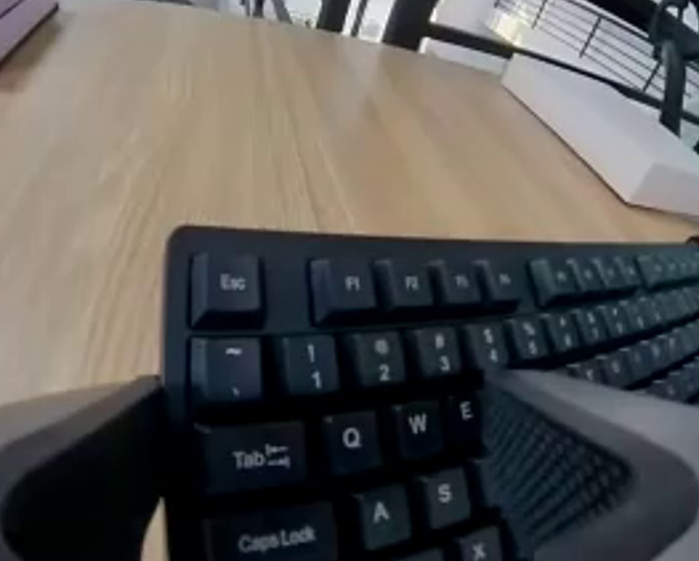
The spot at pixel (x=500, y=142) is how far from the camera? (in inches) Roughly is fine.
Depth: 16 in.

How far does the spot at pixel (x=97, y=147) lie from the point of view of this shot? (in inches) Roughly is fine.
9 in.

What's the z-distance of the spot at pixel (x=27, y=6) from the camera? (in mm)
Depth: 254 mm.

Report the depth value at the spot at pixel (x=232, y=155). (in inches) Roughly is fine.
Around 10 in.

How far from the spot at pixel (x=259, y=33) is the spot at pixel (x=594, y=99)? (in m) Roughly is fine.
Around 0.47 m, point to point.

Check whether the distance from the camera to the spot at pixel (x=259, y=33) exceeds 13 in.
yes

